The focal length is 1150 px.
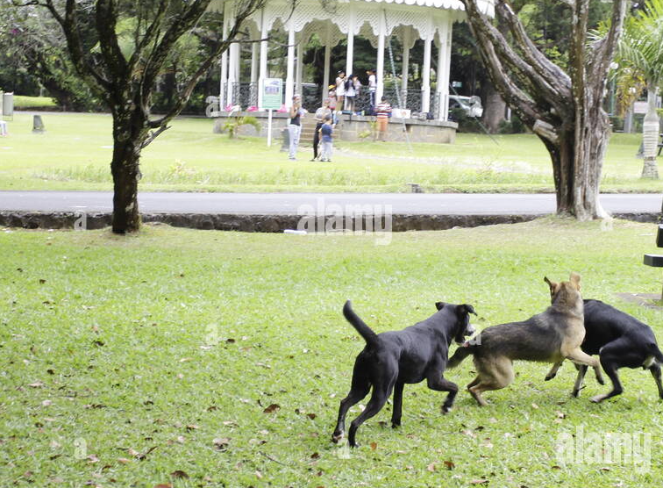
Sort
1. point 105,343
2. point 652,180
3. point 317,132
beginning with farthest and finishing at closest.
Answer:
point 317,132
point 652,180
point 105,343

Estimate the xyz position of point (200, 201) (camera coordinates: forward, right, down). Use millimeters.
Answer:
(19384, -2201, -713)

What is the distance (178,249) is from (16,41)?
42584 mm

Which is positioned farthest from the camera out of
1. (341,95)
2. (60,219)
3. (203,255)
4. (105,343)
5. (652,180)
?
(341,95)

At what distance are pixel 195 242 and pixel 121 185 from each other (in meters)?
1.18

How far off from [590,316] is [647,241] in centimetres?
842

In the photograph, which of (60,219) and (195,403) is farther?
(60,219)

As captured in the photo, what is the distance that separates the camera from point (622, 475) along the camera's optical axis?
6.04 metres

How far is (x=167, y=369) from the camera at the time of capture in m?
8.11

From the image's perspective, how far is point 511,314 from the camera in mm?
10177

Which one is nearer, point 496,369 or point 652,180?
point 496,369

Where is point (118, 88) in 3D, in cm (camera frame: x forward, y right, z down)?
(1413, -260, -190)

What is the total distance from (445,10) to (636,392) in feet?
110

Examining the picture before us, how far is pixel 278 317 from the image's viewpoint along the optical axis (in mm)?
10075

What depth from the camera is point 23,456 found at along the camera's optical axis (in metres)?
6.17

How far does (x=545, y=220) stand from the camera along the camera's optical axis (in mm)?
17113

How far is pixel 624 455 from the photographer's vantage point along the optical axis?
635cm

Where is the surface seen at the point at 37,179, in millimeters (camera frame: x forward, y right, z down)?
(22308, -5674, -1242)

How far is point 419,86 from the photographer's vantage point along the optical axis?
54238 mm

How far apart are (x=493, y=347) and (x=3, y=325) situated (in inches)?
169

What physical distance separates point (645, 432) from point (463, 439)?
1104 mm

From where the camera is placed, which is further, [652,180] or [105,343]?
[652,180]

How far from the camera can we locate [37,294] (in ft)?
35.4
